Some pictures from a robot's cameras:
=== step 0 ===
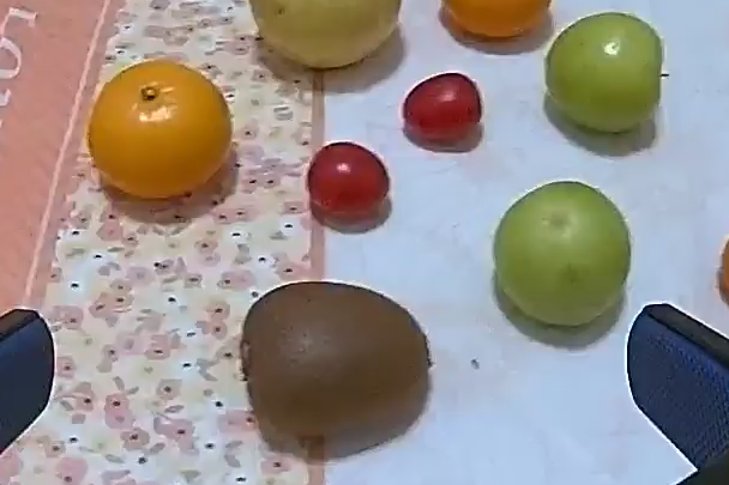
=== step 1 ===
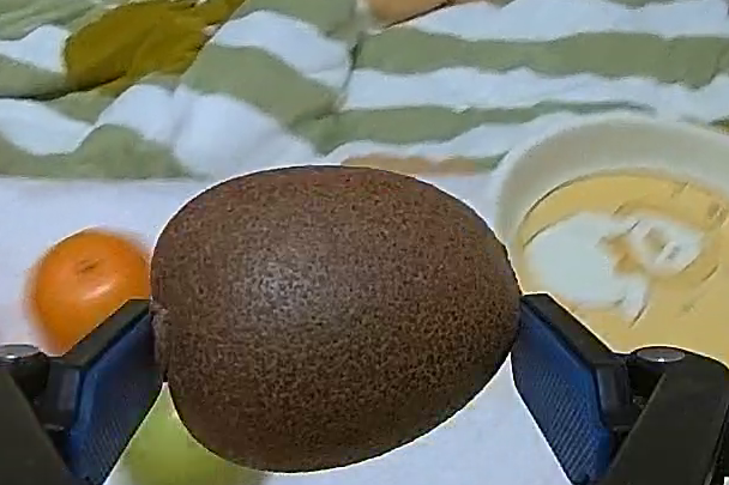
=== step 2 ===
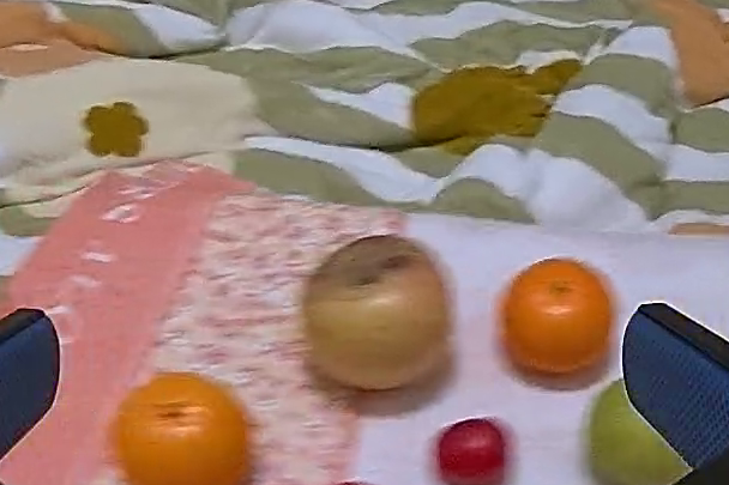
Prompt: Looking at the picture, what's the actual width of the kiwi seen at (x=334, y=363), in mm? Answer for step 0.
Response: 62 millimeters

